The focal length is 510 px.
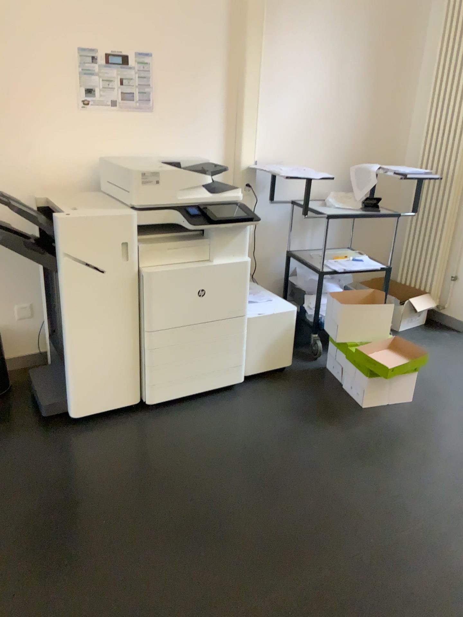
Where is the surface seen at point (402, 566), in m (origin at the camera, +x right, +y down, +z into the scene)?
(0.60, 0.92, 1.79)

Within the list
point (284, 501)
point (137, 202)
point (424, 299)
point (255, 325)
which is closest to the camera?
point (284, 501)

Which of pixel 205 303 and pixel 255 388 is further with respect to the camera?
pixel 255 388

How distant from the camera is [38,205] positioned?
2.43 metres

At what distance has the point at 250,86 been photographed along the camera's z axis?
3.10m

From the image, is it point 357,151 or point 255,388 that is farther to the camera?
point 357,151

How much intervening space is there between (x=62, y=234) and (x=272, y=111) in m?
1.75

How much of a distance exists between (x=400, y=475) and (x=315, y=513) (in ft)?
1.56

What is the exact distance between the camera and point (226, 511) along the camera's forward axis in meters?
2.00

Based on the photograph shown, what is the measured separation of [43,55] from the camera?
253 cm

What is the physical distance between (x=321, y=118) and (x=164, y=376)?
207cm

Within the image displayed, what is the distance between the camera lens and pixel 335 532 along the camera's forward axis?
6.30ft

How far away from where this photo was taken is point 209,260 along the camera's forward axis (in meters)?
2.53

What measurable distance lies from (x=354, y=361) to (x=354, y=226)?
4.97 ft

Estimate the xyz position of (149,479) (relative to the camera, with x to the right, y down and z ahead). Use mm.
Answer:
(-337, 741, 2143)

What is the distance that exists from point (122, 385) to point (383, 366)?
4.41 feet

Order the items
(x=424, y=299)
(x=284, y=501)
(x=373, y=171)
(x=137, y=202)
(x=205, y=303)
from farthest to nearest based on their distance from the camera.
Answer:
1. (x=424, y=299)
2. (x=373, y=171)
3. (x=205, y=303)
4. (x=137, y=202)
5. (x=284, y=501)

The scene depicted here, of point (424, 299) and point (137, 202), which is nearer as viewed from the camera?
point (137, 202)

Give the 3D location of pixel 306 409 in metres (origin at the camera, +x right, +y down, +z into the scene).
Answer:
(0.40, 0.57, 2.72)

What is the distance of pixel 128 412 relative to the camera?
2.59 meters

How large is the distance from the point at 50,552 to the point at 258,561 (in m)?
0.72

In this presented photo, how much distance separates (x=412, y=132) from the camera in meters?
3.74

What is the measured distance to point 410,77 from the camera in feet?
12.2
